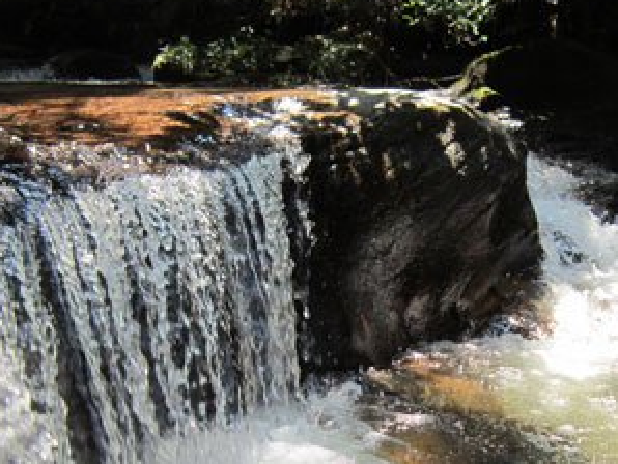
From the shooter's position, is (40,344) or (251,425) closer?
(40,344)

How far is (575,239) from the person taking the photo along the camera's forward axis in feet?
26.8

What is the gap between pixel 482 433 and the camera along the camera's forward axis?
5.20 metres

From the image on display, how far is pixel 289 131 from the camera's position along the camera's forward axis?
20.1ft

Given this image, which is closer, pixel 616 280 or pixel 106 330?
pixel 106 330

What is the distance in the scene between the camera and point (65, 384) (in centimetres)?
462

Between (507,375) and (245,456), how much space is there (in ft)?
6.30

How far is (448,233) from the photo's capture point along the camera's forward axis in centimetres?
670

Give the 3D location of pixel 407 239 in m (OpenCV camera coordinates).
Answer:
(0.68, 0.05, 6.46)

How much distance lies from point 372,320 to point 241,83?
359 centimetres

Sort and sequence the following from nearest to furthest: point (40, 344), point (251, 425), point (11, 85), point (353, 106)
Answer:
point (40, 344)
point (251, 425)
point (353, 106)
point (11, 85)

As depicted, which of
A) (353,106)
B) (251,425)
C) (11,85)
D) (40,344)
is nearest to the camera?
(40,344)

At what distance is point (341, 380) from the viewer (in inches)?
238

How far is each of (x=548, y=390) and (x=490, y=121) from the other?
237cm

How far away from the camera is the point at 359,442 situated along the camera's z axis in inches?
204

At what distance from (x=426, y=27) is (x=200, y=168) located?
6.38 m

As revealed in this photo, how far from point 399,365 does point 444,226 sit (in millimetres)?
1090

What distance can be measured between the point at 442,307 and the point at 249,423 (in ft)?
6.21

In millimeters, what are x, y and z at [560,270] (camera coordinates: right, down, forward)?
(2120, 323, 7802)

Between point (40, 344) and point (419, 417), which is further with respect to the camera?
point (419, 417)

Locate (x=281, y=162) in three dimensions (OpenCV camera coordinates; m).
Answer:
(-0.17, -0.43, 5.91)

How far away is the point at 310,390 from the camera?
591cm

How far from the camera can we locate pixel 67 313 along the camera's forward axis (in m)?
4.68
